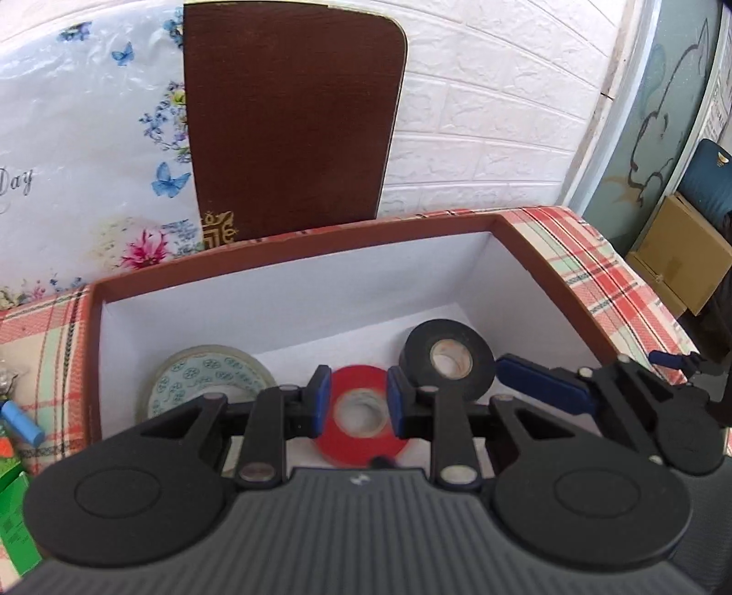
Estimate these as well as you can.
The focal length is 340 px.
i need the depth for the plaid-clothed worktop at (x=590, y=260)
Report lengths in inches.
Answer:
16.6 inches
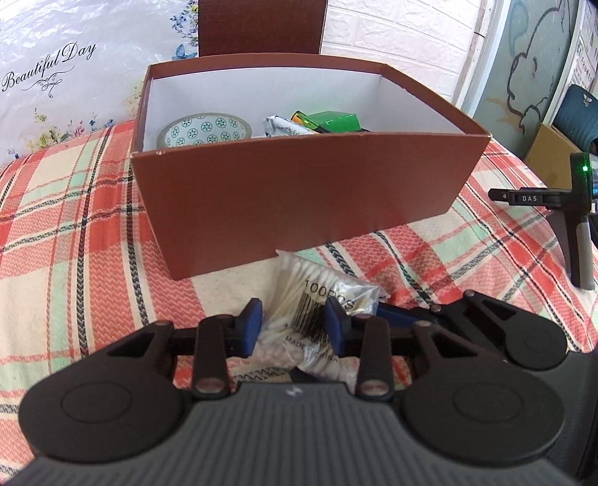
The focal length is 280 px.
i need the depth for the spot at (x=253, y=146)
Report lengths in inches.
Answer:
4.9 inches
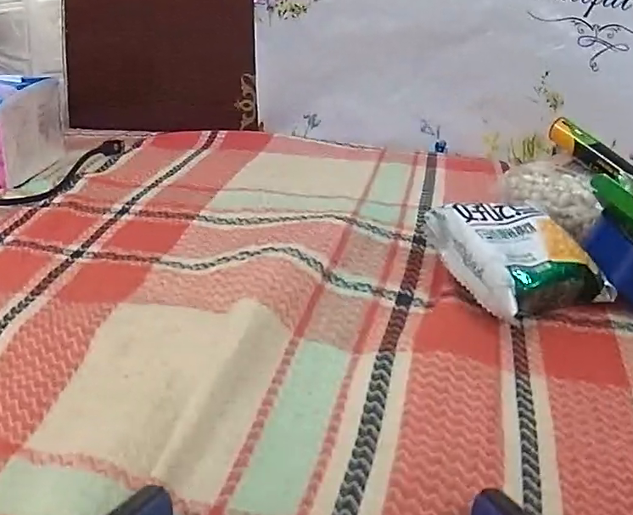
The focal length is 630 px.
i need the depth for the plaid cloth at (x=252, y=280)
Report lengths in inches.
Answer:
9.6 inches
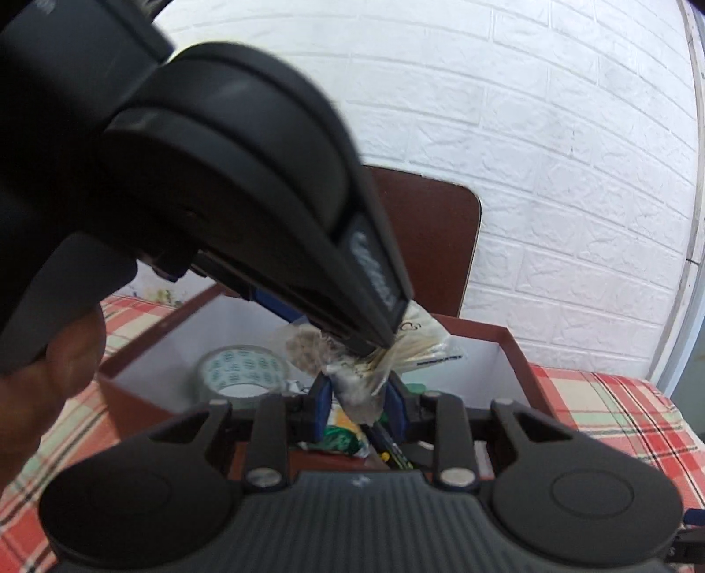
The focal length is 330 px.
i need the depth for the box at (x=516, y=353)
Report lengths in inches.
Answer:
9.9 inches
